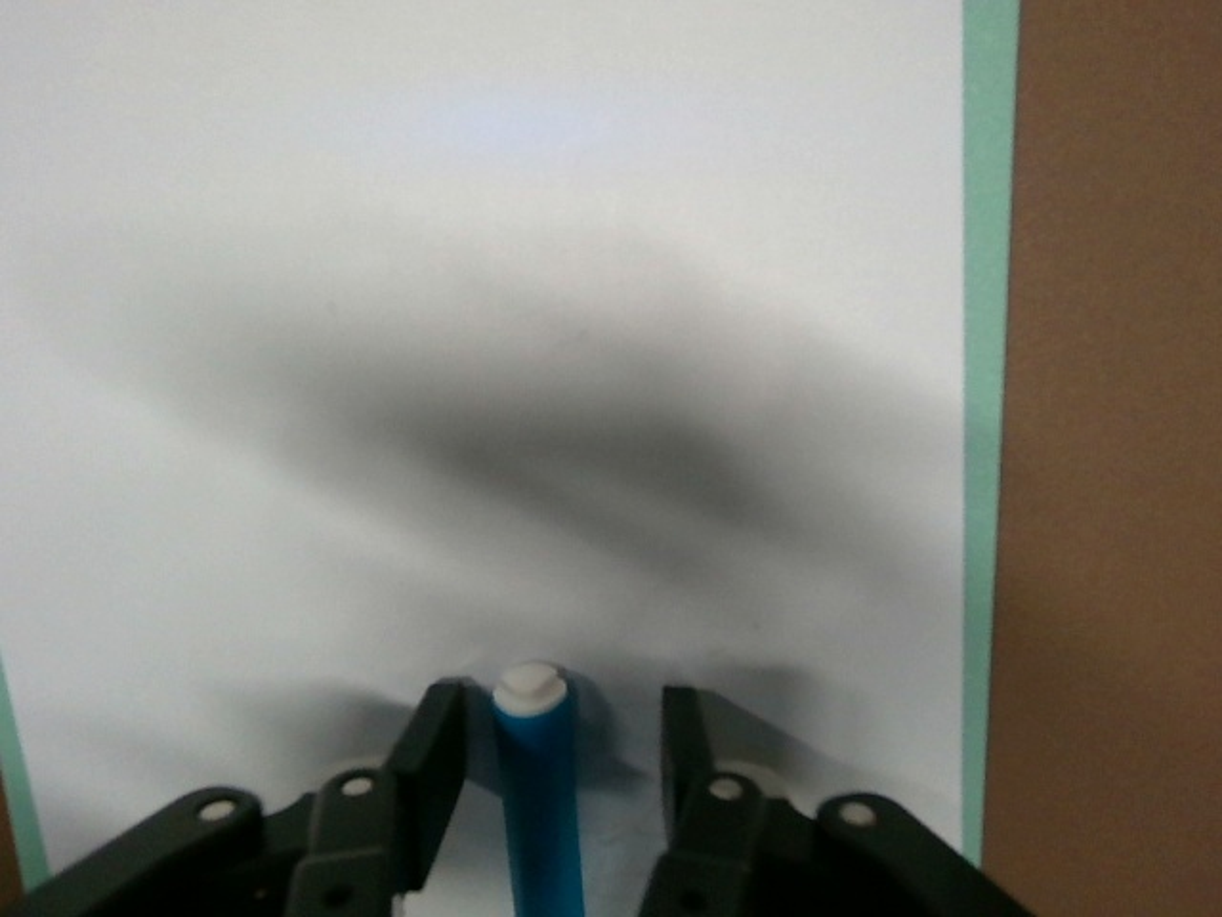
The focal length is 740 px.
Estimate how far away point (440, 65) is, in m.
0.14
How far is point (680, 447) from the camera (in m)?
0.15
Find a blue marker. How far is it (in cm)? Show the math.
Location: (531, 698)
Endpoints: (502, 791), (575, 789)
Span in pixels = √((575 − 502)² + (791 − 789)²) = 73 px
Physical span ≈ 1.5 cm
Distance = focal length × physical span / span in pixels = 740 × 1.5 / 73 = 15.2 cm
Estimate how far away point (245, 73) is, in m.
0.14
